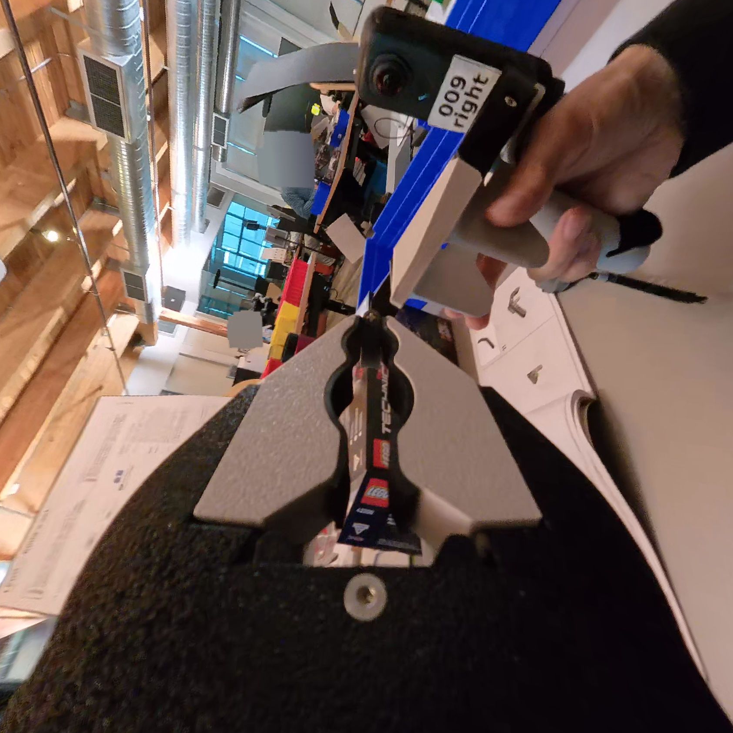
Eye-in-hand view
Query: How far away from the viewer does the point at <564, 233> sit?
Options: 173 mm | 84 mm
Result: 173 mm
Query: Which of the point at <80, 206> and the point at <474, 105> is the camera farther from?
Options: the point at <80, 206> | the point at <474, 105>
Result: the point at <80, 206>
Query: Quick one: depth of the point at <563, 489>?
Options: 245 mm | 106 mm | 70 mm | 161 mm
Result: 70 mm
Query: How far from the camera would you say the point at <351, 309> is?
Options: 2626 mm | 4632 mm
Result: 2626 mm
Query: Is the point at <502, 465> nearer to the point the photo was taken from than the point at <38, 420>?
Options: Yes | No
Result: Yes
Query: how far apart the point at <38, 420> and the point at <502, 465>
Options: 6063 mm | 11467 mm
Result: 6063 mm
